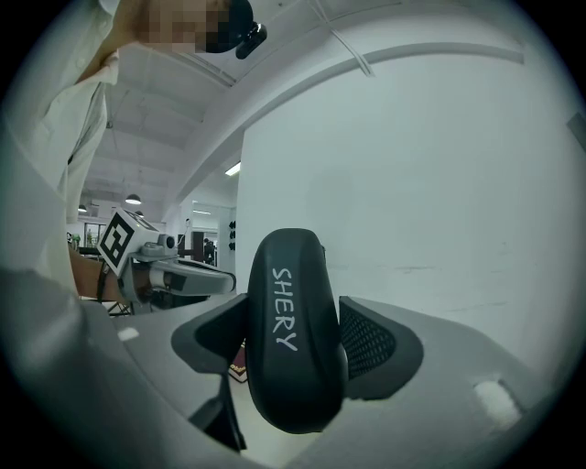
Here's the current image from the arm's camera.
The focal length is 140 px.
Of the pair the spot at pixel (244,251) and the case at (291,358), the one farther out is the spot at pixel (244,251).
Between the spot at pixel (419,264) and the spot at pixel (222,147), the one lying at greater depth is the spot at pixel (222,147).
The spot at pixel (182,312) sits 52 millimetres from the camera.
Relative to the camera, the spot at pixel (371,150) sits at a depth of 449 millimetres.
Of the two, the spot at pixel (168,226) and the spot at pixel (416,228), the one nearest the camera is the spot at pixel (416,228).
The estimated distance from the spot at pixel (222,147) to the case at (291,358) is 1646 millimetres.
